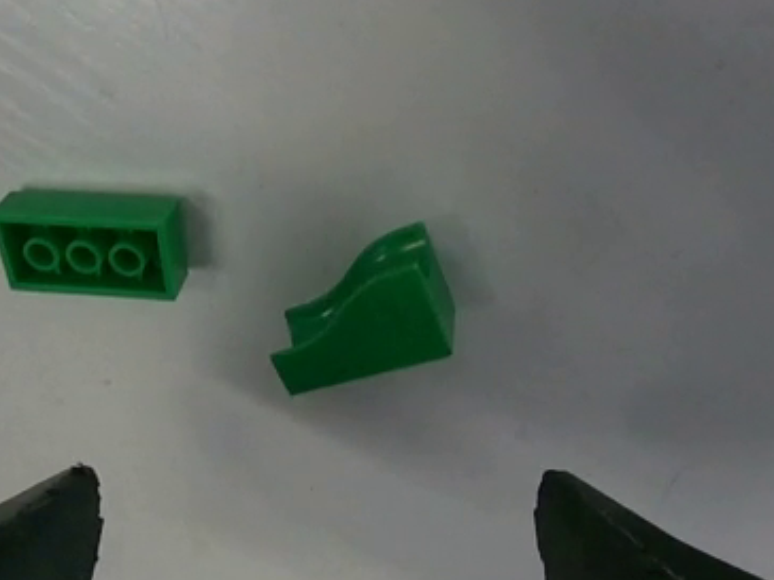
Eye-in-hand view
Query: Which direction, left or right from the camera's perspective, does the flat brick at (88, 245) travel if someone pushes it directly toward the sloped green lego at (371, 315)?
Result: right
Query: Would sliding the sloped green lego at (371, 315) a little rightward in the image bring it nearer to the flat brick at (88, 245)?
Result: no
